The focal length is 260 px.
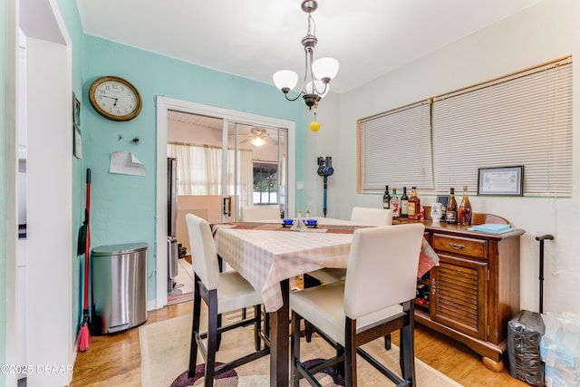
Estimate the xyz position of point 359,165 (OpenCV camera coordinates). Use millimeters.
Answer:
(946, -383, 3602)

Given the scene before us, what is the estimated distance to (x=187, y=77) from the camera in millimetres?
2900

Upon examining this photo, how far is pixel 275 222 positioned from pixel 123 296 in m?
1.42

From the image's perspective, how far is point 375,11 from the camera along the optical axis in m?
2.08

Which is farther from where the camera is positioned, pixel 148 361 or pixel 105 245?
pixel 105 245

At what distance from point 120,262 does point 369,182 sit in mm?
2865

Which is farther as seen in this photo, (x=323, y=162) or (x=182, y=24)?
(x=323, y=162)

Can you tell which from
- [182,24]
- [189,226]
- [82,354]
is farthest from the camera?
[182,24]

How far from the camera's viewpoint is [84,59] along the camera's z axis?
2354 mm

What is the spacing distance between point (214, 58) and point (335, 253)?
2.52 metres

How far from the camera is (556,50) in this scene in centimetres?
190

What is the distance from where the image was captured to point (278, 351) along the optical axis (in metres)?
1.29

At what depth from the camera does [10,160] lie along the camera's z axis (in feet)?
2.61

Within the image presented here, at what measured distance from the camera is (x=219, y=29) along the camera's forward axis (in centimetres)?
236

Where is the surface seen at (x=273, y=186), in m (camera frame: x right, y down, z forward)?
(-0.23, -0.10, 3.61)

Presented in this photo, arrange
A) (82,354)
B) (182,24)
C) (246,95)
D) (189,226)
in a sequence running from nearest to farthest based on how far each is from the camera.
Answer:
(189,226)
(82,354)
(182,24)
(246,95)

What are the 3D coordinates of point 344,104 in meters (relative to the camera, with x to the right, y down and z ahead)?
(0.79, -1.29, 3.82)

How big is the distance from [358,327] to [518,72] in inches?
92.0

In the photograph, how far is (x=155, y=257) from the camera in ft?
8.85

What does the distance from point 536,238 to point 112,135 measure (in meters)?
3.54

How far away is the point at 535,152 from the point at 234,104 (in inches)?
114

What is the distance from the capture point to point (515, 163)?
2127 millimetres

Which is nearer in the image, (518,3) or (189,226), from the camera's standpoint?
(189,226)
